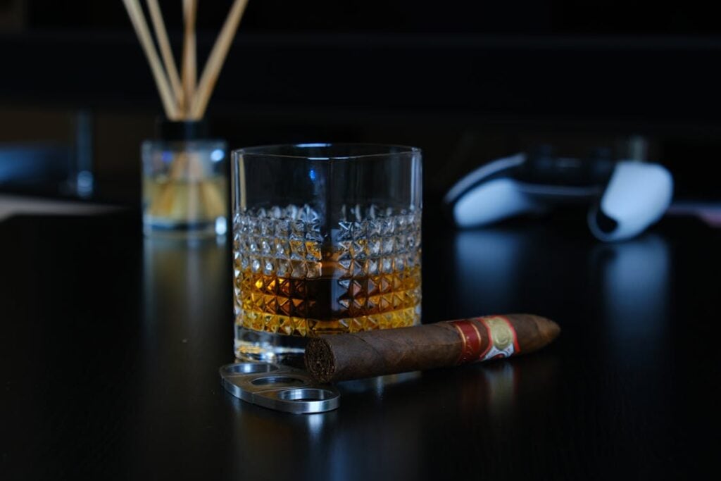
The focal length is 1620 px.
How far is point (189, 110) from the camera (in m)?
1.16
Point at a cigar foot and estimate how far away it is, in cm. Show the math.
Pixel: (320, 360)
Edges: (314, 337), (325, 382)
Apparent size = √((325 − 314)² + (382 − 337)²) = 46 px
True size ≈ 1.9 cm
Distance from the camera = focal length × true size ÷ apparent size = 1620 × 1.9 ÷ 46 = 66.9 cm
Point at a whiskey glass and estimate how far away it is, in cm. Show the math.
Pixel: (324, 243)
Edges: (257, 360), (380, 146)
Apparent size = √((380 − 257)² + (360 − 146)²) = 247 px
True size ≈ 11.0 cm
Distance from the camera = focal length × true size ÷ apparent size = 1620 × 11.0 ÷ 247 = 72.1 cm
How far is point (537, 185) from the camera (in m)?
1.25
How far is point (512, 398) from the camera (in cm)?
67.6
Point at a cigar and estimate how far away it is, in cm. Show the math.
Pixel: (426, 346)
Edges: (305, 361), (558, 329)
Apparent size = √((558 − 305)² + (361 − 329)²) = 255 px
True size ≈ 10.9 cm
Distance from the camera = focal length × true size ÷ apparent size = 1620 × 10.9 ÷ 255 = 69.2 cm
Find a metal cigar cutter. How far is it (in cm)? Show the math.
Pixel: (279, 387)
Edges: (220, 372), (339, 403)
Apparent size = √((339 − 220)² + (403 − 372)²) = 123 px
True size ≈ 5.1 cm
Distance from the camera = focal length × true size ÷ apparent size = 1620 × 5.1 ÷ 123 = 67.2 cm
